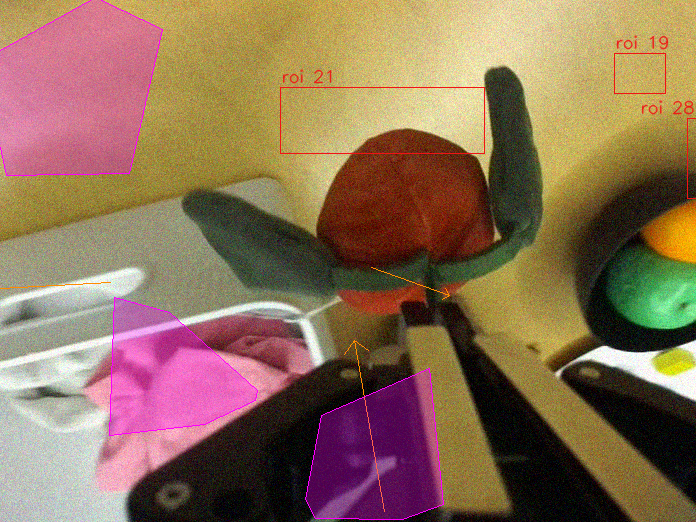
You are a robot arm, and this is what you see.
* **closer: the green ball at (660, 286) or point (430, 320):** point (430, 320)
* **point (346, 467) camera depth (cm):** 11.9
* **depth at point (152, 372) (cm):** 42.2
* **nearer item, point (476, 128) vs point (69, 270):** point (69, 270)
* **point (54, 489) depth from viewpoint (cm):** 48.1
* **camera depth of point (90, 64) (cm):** 34.1
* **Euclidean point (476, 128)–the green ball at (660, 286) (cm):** 20.5
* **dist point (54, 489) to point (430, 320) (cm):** 48.1
